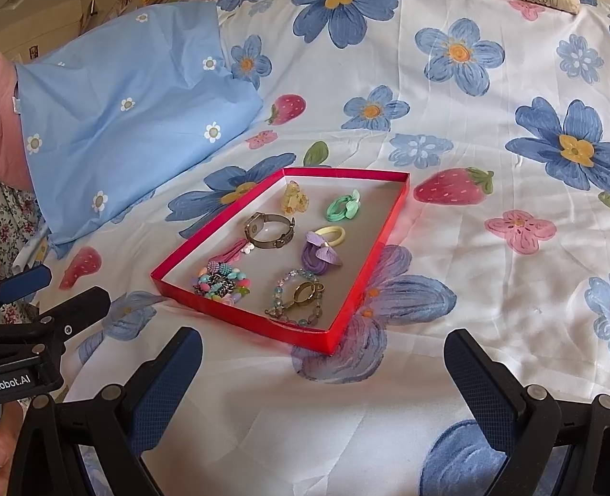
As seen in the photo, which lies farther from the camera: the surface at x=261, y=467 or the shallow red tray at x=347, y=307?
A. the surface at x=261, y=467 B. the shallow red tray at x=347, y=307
B. the shallow red tray at x=347, y=307
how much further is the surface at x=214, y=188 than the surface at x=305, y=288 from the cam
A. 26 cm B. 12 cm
A. 26 cm
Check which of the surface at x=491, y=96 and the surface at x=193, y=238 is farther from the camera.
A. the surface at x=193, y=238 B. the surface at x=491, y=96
B. the surface at x=491, y=96
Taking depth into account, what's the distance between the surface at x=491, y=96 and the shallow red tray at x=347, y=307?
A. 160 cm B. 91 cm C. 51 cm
C. 51 cm
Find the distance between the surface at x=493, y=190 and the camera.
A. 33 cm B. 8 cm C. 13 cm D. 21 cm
A. 33 cm
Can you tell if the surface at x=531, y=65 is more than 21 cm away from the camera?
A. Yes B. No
A. Yes
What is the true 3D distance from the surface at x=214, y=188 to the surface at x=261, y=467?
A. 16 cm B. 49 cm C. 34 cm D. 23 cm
B. 49 cm
